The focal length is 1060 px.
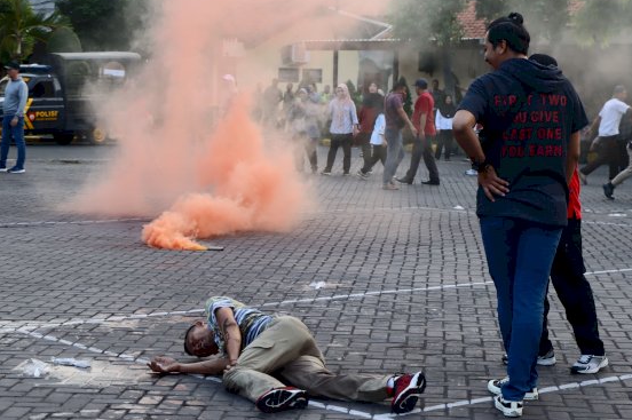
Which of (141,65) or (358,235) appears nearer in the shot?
(358,235)

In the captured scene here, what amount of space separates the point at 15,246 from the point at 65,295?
2.79 meters

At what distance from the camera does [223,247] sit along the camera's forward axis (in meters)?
10.7

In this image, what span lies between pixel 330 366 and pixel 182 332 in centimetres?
125

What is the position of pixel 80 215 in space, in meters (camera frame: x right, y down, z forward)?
(-2.94, 0.07, 13.23)

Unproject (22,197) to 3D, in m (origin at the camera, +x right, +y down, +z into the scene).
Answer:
(-4.23, -0.18, 15.23)

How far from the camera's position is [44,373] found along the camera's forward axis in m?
5.75

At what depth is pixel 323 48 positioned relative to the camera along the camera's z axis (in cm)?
2007

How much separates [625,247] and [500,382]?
6.37 metres

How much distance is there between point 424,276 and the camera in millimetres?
9274

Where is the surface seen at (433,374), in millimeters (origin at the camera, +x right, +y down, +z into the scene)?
(650, 913, 5907)

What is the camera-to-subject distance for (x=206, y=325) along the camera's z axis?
602 cm

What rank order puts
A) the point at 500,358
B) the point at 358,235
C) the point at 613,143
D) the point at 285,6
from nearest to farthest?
the point at 500,358 < the point at 358,235 < the point at 285,6 < the point at 613,143

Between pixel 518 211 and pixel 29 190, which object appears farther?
pixel 29 190

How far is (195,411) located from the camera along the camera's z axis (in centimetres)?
517

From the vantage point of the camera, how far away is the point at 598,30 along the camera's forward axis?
1077 inches

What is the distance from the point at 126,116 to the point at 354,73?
87.3ft

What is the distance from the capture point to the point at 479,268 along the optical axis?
384 inches

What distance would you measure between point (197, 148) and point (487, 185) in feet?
28.6

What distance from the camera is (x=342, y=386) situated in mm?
5316

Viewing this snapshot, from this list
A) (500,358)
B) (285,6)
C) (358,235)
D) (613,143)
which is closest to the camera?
(500,358)

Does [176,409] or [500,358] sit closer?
[176,409]

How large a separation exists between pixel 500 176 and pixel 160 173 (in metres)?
9.27
